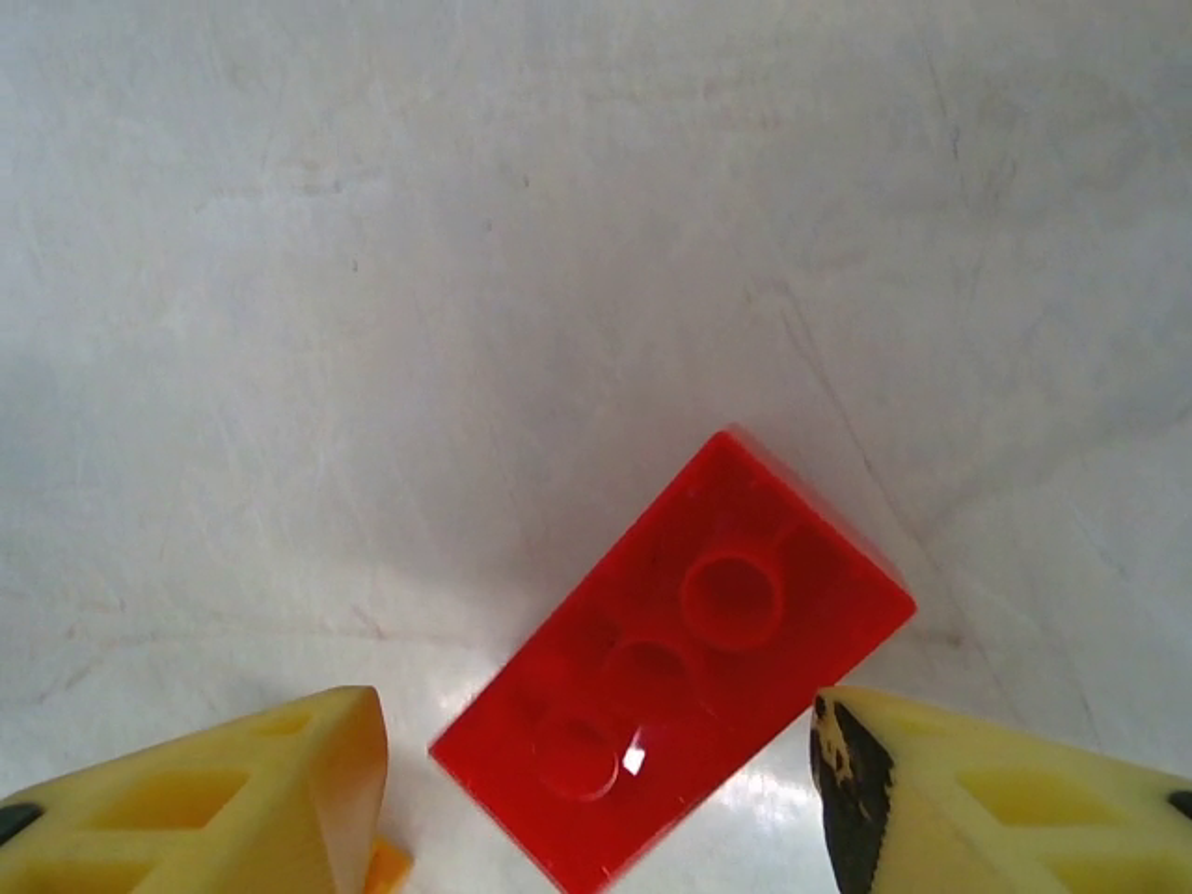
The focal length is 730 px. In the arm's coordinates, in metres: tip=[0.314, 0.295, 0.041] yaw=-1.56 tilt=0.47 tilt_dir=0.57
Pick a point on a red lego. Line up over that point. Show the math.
Red lego: at (680, 652)
Where the gripper would land: (614, 699)
Offset right in the picture ≈ 0.009 m
Offset up in the picture ≈ 0.007 m
Picture right, in the arm's axes = (cos(yaw), sin(yaw)) = (cos(-1.56), sin(-1.56)) = (0.011, -1.000)
Picture up, in the arm's axes = (-sin(yaw), cos(yaw)) = (1.000, 0.011)
Move = offset right * picture right + offset up * picture up = 0.009 * (0.011, -1.000) + 0.007 * (1.000, 0.011) = (0.007, -0.009) m
New position = tip + move = (0.314, 0.295) + (0.007, -0.009) = (0.321, 0.286) m
Distance to move = sqrt(0.007^2 + (-0.009)^2) = 0.011 m
Already lined up (within 0.02 m)? 0.011 < 0.02, so yes
